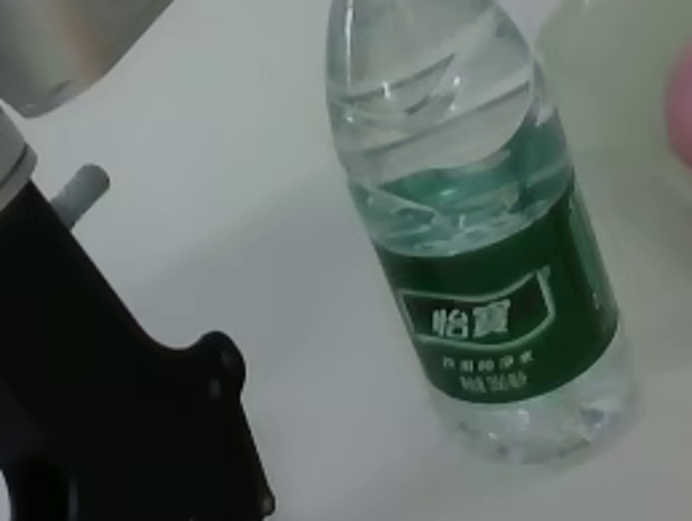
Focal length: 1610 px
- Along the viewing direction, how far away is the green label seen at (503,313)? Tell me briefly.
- 43.3 centimetres.
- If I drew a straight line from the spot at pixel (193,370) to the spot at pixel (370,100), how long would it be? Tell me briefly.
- 8.1 centimetres
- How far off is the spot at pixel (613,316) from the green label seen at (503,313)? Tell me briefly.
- 4.4 centimetres or so.
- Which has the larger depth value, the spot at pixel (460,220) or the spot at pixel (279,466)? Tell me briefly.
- I'd go with the spot at pixel (279,466).
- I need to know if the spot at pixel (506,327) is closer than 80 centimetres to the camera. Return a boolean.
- true
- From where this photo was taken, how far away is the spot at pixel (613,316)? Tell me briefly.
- Around 46.2 centimetres.
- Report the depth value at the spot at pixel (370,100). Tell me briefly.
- About 41.0 centimetres from the camera.
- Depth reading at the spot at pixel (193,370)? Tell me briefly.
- 40.1 centimetres or so.
